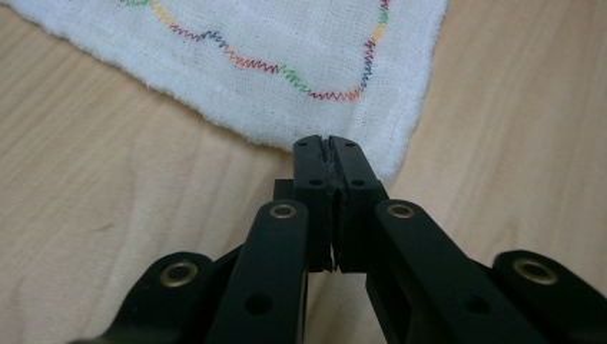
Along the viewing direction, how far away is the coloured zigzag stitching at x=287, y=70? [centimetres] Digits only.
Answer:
12.7
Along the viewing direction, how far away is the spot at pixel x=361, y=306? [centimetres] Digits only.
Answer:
9.9
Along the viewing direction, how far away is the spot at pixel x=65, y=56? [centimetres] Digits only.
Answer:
12.3
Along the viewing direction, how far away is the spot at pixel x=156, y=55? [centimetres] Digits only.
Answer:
12.6
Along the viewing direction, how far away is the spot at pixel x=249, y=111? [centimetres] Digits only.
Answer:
12.0
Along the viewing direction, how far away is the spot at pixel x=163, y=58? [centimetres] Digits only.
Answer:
12.5
